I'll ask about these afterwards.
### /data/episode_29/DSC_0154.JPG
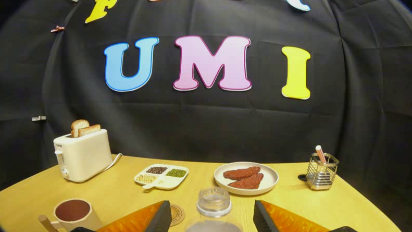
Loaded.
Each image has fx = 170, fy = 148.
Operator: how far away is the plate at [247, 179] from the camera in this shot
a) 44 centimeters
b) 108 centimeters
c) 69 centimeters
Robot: a
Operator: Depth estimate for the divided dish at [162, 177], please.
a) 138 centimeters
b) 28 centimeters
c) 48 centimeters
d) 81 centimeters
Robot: c
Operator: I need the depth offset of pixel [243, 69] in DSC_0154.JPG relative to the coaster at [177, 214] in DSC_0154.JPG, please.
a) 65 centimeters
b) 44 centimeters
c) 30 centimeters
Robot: b
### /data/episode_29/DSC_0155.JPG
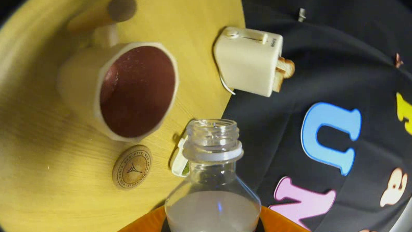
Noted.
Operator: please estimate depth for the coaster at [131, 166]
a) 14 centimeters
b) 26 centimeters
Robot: b
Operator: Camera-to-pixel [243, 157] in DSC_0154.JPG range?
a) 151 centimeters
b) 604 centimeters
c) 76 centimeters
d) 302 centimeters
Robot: c
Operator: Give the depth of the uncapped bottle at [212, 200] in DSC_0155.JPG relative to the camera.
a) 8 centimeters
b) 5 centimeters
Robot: a
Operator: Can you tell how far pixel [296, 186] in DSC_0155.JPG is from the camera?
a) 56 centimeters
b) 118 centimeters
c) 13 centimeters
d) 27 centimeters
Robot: a
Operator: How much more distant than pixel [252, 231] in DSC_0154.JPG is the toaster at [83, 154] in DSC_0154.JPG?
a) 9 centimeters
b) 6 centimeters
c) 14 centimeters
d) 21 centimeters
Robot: d
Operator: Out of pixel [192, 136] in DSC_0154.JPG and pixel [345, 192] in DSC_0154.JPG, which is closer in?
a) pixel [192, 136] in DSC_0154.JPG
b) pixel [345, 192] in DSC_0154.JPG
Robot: b
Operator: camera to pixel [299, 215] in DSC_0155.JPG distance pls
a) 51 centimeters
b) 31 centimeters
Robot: a
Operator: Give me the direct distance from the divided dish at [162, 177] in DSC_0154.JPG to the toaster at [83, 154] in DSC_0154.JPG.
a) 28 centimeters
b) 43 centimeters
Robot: a
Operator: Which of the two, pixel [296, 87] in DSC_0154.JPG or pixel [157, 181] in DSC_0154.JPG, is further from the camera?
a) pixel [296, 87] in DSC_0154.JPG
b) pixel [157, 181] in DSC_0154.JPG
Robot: a
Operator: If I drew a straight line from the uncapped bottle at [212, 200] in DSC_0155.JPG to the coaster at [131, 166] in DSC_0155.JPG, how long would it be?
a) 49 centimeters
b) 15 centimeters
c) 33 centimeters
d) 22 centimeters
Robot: d
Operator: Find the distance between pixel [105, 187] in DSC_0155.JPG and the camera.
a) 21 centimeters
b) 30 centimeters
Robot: a
